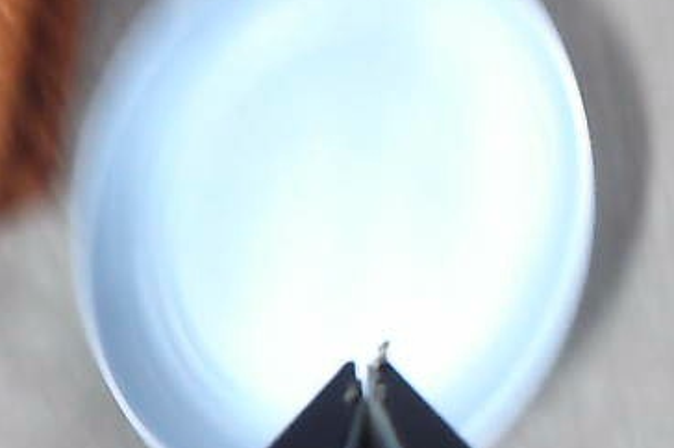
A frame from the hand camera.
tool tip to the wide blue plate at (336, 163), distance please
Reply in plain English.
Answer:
Close to 18.2 cm.
